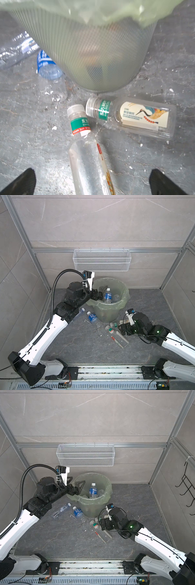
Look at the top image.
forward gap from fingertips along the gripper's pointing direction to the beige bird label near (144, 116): 11.2cm.
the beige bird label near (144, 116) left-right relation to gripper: Right.
